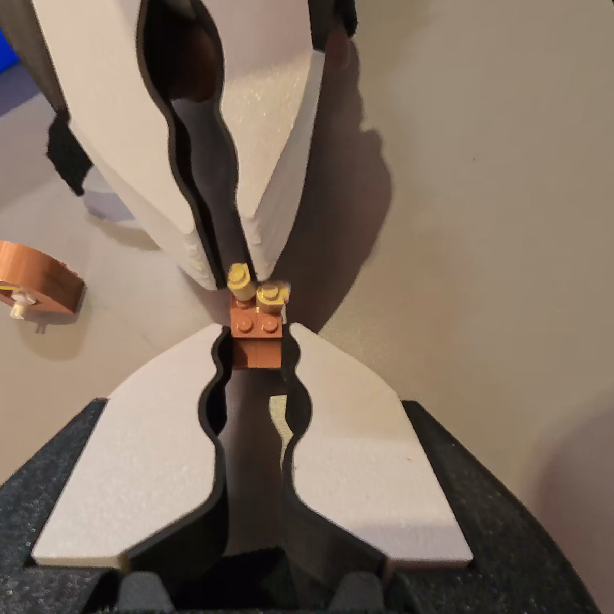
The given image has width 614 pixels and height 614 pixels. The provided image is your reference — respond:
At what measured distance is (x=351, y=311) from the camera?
16.0cm

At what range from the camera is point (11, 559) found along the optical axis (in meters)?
0.052

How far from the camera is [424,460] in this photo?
0.259ft

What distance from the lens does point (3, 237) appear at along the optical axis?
0.192 metres

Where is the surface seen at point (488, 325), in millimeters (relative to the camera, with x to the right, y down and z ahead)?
(61, 8, 154)

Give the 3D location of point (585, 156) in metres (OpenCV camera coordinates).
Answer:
(0.100, -0.052, 0.177)

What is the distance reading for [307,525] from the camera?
65 millimetres

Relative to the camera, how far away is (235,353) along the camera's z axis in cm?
12.8

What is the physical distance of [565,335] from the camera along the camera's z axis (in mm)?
150

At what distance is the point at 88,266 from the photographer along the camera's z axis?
7.10 inches

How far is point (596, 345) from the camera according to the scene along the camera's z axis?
0.148 meters

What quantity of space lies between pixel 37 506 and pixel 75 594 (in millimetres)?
18

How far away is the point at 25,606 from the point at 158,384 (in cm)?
5.1

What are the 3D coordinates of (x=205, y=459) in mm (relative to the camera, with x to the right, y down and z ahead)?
(-19, 29, 74)

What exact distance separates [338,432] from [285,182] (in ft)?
0.216
